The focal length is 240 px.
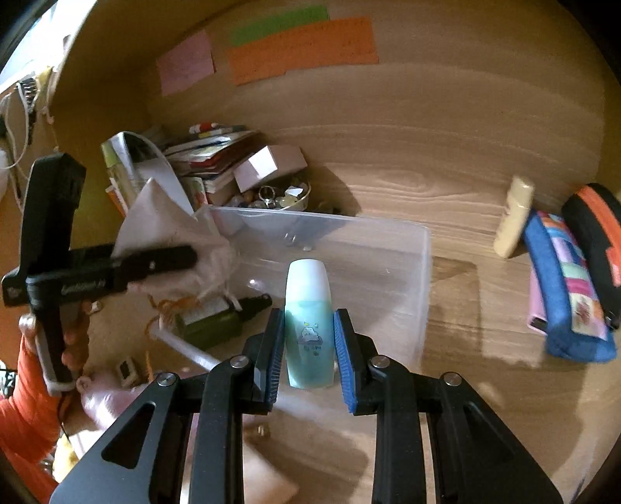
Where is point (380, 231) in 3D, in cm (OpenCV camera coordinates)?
(6.3, -2.3, 20.0)

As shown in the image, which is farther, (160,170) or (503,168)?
(160,170)

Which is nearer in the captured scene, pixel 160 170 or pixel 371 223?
pixel 371 223

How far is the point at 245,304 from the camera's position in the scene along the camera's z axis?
0.221m

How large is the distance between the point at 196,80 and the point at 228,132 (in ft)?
0.443

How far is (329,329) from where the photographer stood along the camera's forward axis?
112 mm

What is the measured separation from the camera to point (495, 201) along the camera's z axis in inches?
9.07

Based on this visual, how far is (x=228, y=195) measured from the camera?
0.312m

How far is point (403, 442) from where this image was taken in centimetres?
4.2

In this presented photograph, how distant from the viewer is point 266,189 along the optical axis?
0.972 feet

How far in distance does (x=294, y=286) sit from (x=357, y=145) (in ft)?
0.756

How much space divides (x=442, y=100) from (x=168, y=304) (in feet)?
1.102

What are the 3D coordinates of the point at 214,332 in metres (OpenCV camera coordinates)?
(-0.079, 0.064, 0.188)

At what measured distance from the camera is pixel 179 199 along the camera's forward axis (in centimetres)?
29.5

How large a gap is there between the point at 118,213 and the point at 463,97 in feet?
1.933

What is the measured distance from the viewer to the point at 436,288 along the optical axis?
8.71 inches

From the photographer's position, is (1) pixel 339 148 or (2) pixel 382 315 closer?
(2) pixel 382 315

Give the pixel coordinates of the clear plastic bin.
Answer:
[387, 248]
